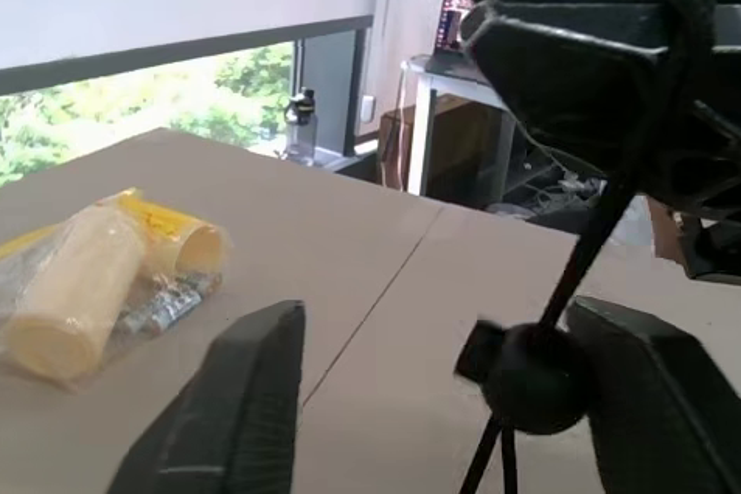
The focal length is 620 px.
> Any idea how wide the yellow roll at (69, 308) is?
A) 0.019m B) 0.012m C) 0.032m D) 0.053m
D
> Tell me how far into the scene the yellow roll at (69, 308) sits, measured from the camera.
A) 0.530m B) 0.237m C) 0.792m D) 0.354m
D
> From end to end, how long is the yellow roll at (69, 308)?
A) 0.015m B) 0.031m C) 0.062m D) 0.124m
D
